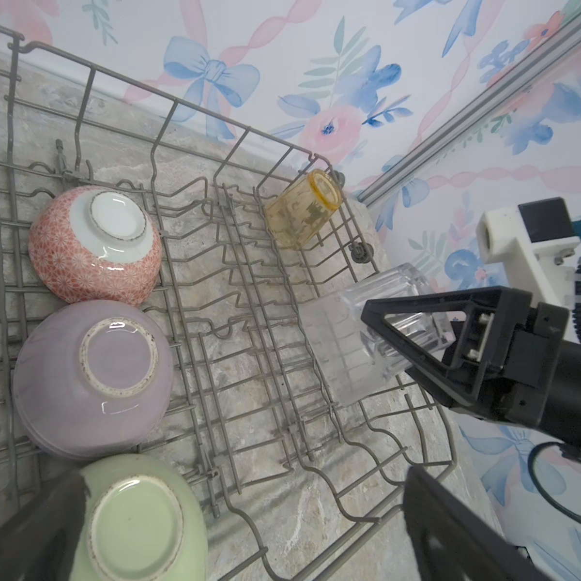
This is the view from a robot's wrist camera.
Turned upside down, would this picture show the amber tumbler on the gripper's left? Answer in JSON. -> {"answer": "yes"}
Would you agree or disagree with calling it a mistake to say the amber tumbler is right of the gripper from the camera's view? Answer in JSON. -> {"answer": "disagree"}
